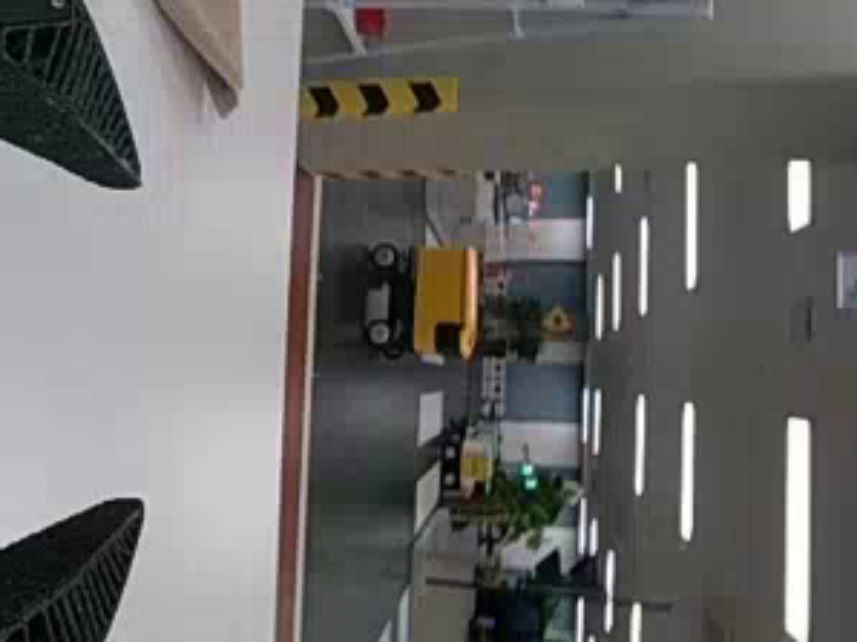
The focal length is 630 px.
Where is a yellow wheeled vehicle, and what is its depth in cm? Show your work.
Pixel: (424, 280)
Edges: (420, 354), (424, 250)
Span in pixels = sqrt((424 - 420)^2 + (354 - 250)^2) = 104 px
Actual span: about 71.1 cm
Depth = focal length * actual span / span in pixels = 630 * 71.1 / 104 = 430.7 cm
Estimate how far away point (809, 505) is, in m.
3.535
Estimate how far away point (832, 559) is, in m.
3.284
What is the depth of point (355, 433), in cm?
417.2
